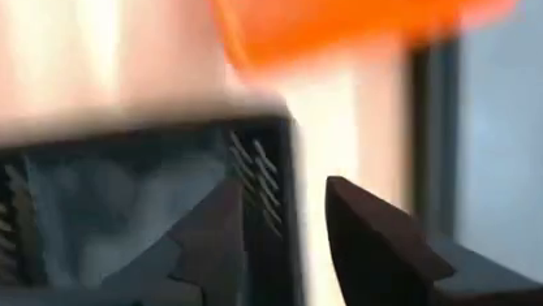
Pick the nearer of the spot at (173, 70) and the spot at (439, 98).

the spot at (173, 70)

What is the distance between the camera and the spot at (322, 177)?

22.0 cm

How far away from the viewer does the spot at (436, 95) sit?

22.9 cm

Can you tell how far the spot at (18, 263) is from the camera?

18.2 cm

